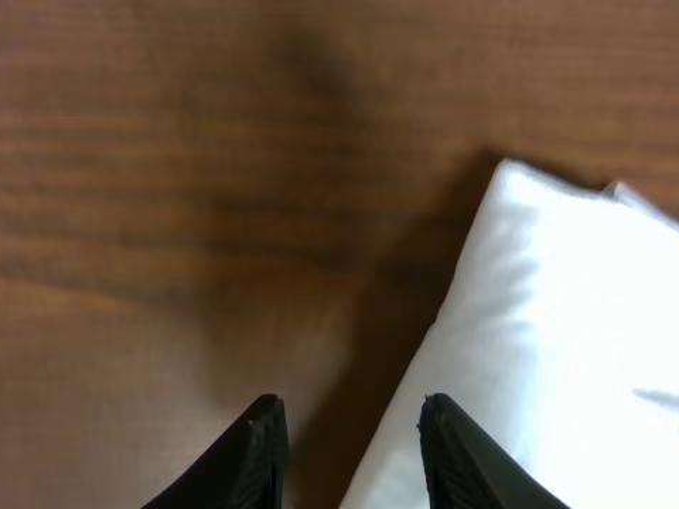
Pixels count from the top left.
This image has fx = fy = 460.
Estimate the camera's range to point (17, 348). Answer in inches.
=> about 6.0 inches
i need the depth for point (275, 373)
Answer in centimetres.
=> about 15.9 centimetres
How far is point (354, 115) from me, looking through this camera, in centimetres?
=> about 17.1 centimetres
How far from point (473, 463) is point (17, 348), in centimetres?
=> about 15.3 centimetres
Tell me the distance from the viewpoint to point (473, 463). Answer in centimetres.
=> about 6.4 centimetres
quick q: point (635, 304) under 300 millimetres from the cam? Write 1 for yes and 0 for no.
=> 1
